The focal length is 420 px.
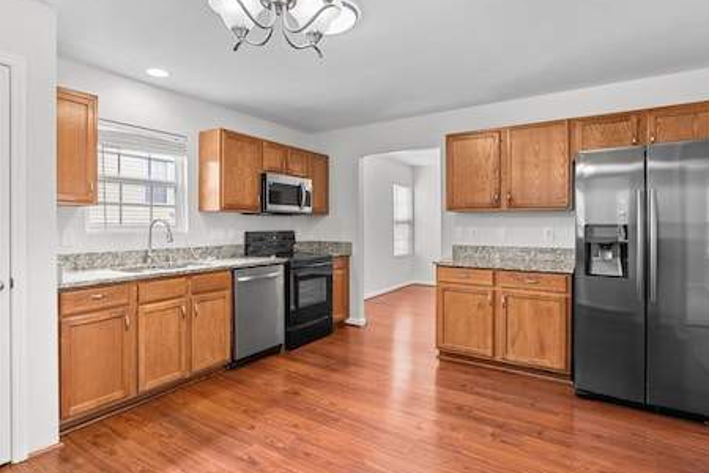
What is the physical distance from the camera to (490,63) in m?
3.21

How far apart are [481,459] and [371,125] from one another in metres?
3.79

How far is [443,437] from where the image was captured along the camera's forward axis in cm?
255

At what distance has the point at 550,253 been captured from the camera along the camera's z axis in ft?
13.3

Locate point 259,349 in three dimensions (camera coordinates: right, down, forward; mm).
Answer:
(-889, 1029, 3798)

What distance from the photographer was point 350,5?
2.16 meters

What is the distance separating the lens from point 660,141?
133 inches

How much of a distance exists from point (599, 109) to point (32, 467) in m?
4.81

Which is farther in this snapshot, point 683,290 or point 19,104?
point 683,290

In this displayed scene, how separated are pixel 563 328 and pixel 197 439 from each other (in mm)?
2807

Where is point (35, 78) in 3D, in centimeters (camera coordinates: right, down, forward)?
(-175, -87, 214)

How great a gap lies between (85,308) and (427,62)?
9.54ft

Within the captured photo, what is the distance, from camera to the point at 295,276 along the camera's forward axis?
4.26 metres

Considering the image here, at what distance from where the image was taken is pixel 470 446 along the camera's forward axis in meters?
2.45

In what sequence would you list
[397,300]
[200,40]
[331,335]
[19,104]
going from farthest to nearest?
[397,300]
[331,335]
[200,40]
[19,104]

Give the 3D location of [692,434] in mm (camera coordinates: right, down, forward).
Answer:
(2026, 1189, 2702)

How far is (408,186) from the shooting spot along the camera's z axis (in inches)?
344

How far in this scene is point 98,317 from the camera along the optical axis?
2.57 metres

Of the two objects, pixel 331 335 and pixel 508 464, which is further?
pixel 331 335

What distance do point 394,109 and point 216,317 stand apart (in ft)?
9.11

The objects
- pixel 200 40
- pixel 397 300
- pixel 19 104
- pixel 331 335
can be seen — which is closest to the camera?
pixel 19 104

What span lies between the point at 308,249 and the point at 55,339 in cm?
341

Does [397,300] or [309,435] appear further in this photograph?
[397,300]
